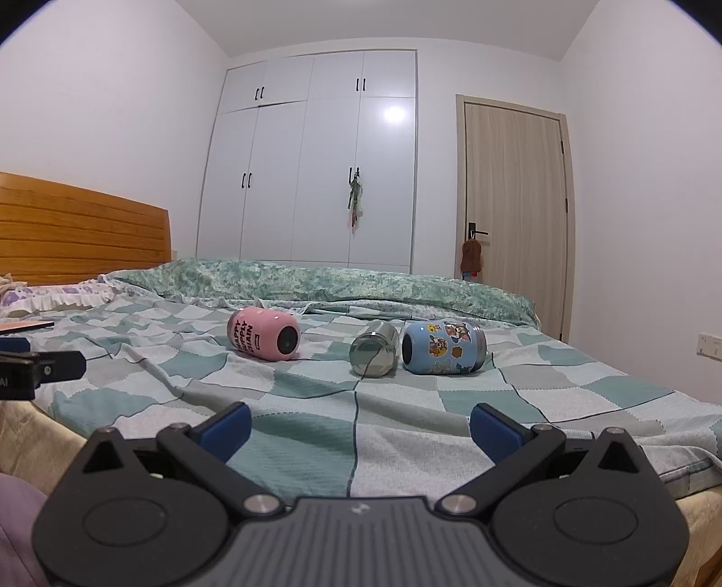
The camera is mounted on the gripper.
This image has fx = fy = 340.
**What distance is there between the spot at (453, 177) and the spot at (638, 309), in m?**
Going straight from the spot at (453, 177) to the spot at (638, 309) covers 1.55 m.

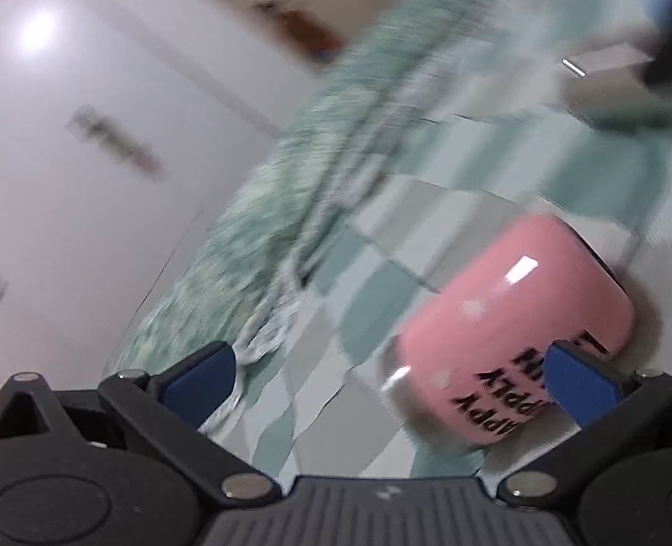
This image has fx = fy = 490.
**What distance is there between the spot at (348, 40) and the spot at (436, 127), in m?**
Going straight from the spot at (348, 40) to the spot at (436, 127) covers 1.52 m.

